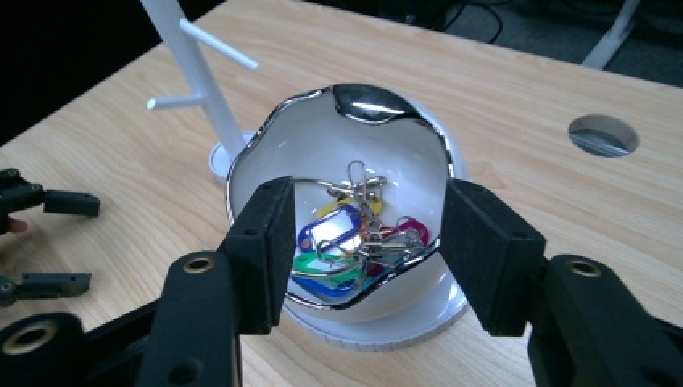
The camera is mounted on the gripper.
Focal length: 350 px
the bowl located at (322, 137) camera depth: 9.4 inches
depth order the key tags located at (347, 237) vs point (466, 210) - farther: the key tags located at (347, 237)
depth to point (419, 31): 16.3 inches
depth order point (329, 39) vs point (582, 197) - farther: point (329, 39)
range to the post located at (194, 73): 9.6 inches
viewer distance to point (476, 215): 3.3 inches
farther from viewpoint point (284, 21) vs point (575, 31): point (575, 31)
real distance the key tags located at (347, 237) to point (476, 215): 5.8 inches
